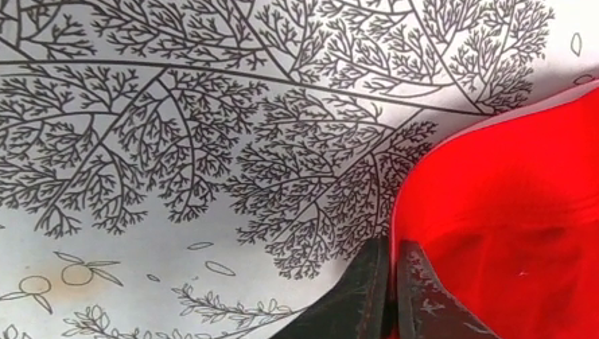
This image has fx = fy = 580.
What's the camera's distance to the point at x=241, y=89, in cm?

13.1 centimetres

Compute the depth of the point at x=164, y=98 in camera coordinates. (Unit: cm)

12.9 centimetres

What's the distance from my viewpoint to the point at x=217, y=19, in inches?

4.8 inches

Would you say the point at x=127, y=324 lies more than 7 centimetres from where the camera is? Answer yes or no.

Yes

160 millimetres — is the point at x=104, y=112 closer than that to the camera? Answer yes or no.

Yes

